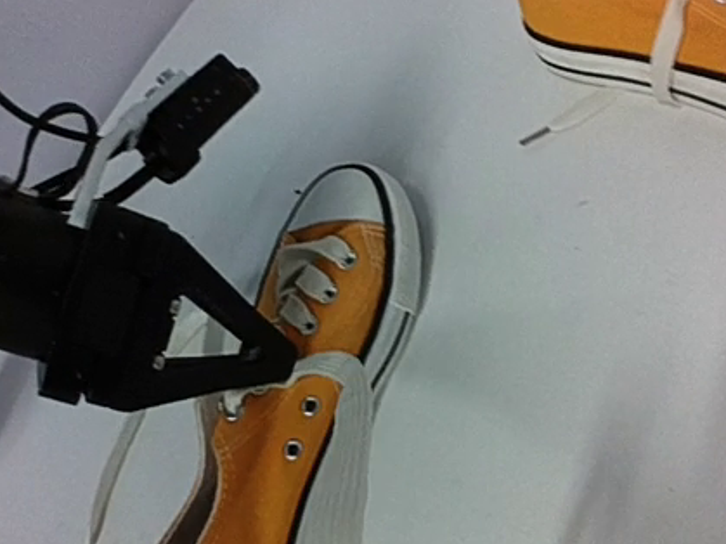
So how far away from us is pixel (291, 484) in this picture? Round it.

About 22 cm

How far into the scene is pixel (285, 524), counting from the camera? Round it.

About 22 cm

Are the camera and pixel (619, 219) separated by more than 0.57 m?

No

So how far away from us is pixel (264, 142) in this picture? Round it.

About 44 cm

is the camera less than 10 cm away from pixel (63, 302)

No

